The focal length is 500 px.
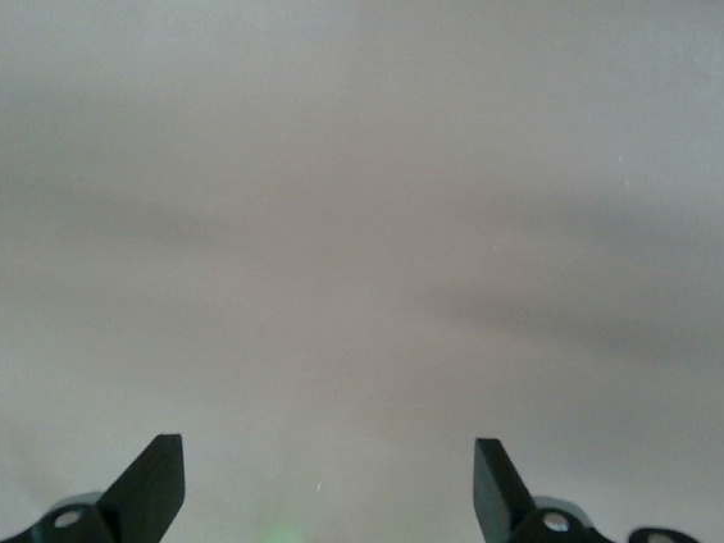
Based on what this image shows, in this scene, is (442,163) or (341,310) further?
(341,310)

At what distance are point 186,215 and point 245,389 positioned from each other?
0.678ft

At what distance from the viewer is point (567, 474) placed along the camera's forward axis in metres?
0.559

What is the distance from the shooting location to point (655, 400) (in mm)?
513

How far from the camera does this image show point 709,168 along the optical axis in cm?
42.6

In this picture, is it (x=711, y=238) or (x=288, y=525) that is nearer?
(x=711, y=238)

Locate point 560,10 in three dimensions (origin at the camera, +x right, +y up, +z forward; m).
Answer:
(0.161, 0.211, 0.395)

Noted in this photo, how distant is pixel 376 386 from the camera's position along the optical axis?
1.782 ft

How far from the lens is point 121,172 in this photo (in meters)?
0.484

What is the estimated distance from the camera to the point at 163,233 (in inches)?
19.81

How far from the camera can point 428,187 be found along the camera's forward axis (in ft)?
1.502

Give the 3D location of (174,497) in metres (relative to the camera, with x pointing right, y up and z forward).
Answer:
(-0.054, -0.066, 0.144)

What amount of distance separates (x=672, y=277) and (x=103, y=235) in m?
0.565

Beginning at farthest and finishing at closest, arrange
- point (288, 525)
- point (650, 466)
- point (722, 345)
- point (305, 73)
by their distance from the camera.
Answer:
1. point (288, 525)
2. point (650, 466)
3. point (722, 345)
4. point (305, 73)

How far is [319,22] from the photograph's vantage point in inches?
16.41

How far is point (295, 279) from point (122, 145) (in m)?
0.210

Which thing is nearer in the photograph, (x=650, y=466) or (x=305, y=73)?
(x=305, y=73)

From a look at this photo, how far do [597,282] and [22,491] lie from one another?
76.1cm

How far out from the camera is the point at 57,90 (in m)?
0.461

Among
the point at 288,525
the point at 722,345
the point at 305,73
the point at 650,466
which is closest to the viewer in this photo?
the point at 305,73

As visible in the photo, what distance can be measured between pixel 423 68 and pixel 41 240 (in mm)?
426

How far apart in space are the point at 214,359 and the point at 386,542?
1.059 feet

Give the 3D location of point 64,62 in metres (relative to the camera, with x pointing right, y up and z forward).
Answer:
(-0.272, 0.192, 0.451)
